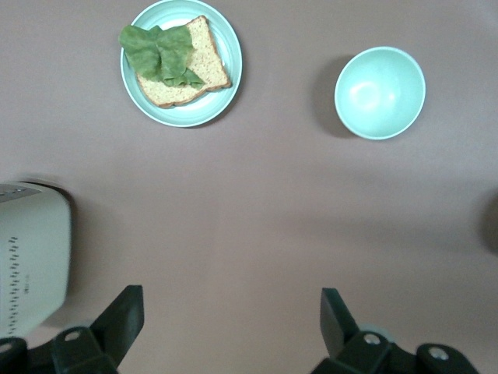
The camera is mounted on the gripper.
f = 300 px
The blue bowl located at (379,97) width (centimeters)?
13.7 cm or so.
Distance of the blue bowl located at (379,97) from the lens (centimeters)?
Estimated at 50.0 cm.
